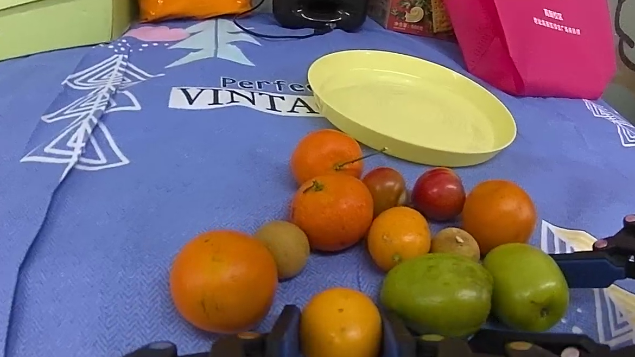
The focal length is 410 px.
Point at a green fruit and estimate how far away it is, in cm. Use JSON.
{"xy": [440, 293], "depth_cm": 15.7}
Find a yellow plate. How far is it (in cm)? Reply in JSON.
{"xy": [413, 109], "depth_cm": 34.6}
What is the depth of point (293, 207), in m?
0.200
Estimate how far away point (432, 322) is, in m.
0.155
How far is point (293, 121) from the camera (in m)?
0.295
